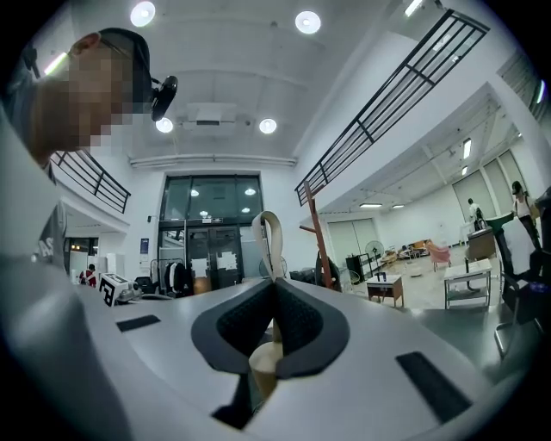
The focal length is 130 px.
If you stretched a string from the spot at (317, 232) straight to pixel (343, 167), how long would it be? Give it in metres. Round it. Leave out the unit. 2.8
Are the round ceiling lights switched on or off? Switched on
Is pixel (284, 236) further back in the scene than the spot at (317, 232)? Yes
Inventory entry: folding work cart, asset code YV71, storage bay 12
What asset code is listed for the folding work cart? YV71
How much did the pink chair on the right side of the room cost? The photo can't show what the chair cost.
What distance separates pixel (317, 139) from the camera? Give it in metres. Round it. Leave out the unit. 3.6
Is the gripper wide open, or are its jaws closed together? The gripper's jaws look closed, with their tips together.
